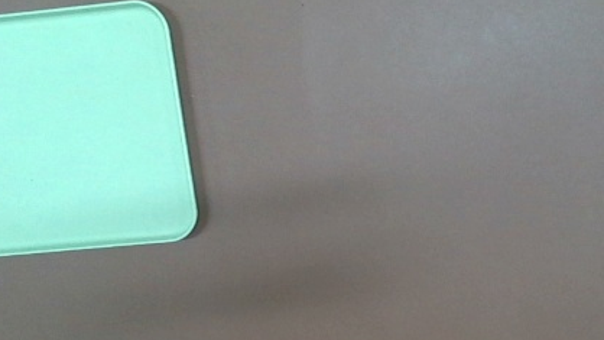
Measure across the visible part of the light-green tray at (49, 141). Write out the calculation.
Real size ≈ 26.9 cm
Edge pixels: (34, 12), (55, 251)
Size in the image = √((55 - 34)² + (251 - 12)²) = 240 px
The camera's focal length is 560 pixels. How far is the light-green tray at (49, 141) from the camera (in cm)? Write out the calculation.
Depth = focal length · real size / size in the image = 560 · 26.9 / 240 = 62.8 cm
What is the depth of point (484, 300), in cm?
65.5
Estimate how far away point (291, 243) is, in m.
0.650
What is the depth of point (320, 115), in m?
0.619
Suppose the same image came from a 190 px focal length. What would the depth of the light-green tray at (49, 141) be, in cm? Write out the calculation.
Depth = focal length · real size / size in the image = 190 · 26.9 / 240 = 21.3 cm
